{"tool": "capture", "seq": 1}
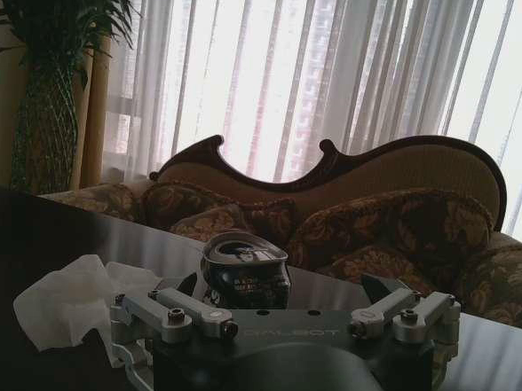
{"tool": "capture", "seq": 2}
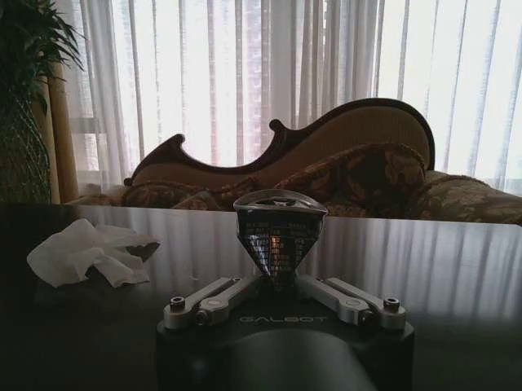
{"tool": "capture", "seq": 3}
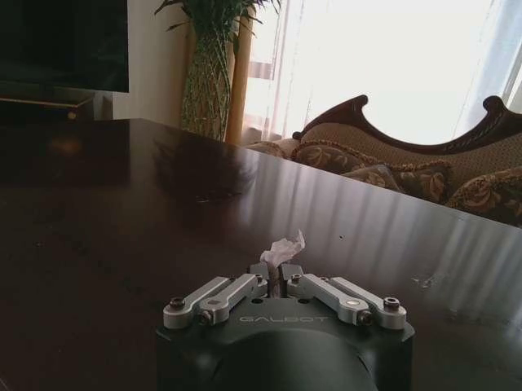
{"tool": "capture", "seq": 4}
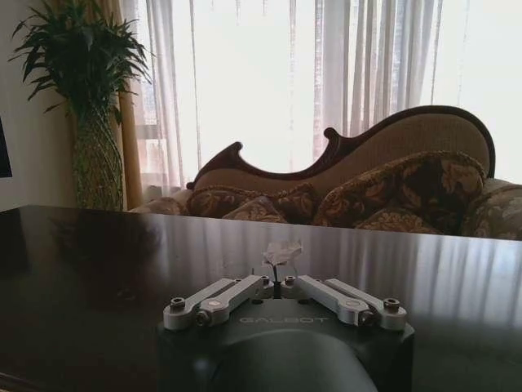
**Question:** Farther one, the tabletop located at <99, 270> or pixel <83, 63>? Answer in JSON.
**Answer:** {"estimate": "pixel <83, 63>"}

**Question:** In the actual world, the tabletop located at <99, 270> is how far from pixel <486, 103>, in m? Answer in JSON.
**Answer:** {"estimate_m": 2.41}

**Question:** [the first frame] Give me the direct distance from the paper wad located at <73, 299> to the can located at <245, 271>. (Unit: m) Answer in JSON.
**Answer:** {"estimate_m": 0.15}

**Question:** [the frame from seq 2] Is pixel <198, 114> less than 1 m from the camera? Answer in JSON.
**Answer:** {"estimate": false}

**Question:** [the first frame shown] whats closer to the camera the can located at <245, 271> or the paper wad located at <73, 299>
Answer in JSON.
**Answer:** {"estimate": "can"}

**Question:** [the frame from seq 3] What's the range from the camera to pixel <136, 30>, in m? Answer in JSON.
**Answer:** {"estimate_m": 2.30}

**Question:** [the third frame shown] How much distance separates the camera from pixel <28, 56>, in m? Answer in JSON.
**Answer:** {"estimate_m": 1.86}

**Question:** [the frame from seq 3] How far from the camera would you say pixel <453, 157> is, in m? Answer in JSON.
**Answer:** {"estimate_m": 1.43}

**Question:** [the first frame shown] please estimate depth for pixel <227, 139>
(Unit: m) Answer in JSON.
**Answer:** {"estimate_m": 2.35}

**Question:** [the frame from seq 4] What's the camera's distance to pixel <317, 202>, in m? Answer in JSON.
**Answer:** {"estimate_m": 1.63}

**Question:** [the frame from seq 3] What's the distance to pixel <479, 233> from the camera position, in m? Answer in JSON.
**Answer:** {"estimate_m": 0.36}

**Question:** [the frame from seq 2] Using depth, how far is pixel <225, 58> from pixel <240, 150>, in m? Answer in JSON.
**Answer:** {"estimate_m": 0.64}

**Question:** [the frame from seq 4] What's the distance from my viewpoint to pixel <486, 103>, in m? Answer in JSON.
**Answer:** {"estimate_m": 2.01}

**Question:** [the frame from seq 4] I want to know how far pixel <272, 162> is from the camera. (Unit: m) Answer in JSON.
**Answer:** {"estimate_m": 2.47}

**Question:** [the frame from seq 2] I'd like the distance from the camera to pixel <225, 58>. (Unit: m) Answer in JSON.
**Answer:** {"estimate_m": 2.20}

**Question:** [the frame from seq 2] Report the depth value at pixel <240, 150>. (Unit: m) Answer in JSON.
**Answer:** {"estimate_m": 2.32}

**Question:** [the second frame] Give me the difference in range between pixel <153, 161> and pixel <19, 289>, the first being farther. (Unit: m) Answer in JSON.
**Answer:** {"estimate_m": 1.53}

